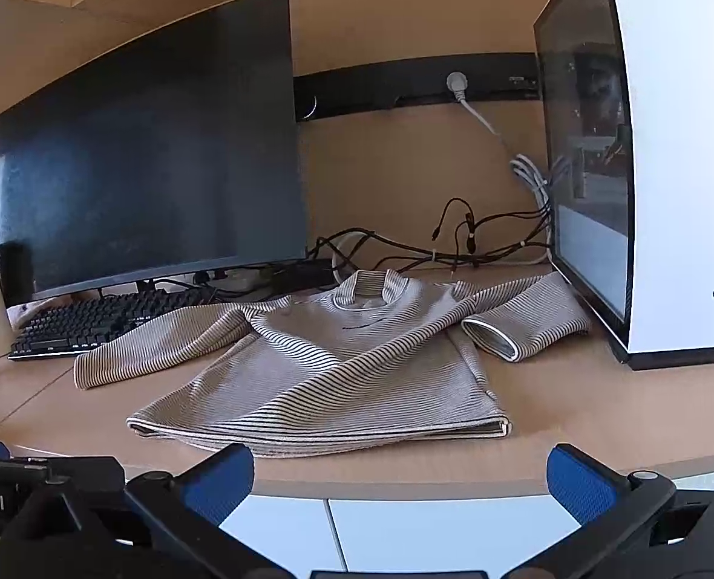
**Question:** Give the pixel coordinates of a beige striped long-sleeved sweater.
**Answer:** (x=345, y=371)

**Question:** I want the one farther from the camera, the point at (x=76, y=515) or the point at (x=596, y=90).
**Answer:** Farther: the point at (x=596, y=90)

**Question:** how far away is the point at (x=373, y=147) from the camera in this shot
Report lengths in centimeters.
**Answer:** Looks like 75.7 cm.

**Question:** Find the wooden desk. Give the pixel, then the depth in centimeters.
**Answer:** (x=665, y=414), 28.8 cm

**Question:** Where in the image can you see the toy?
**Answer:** I can't find the toy in this picture.

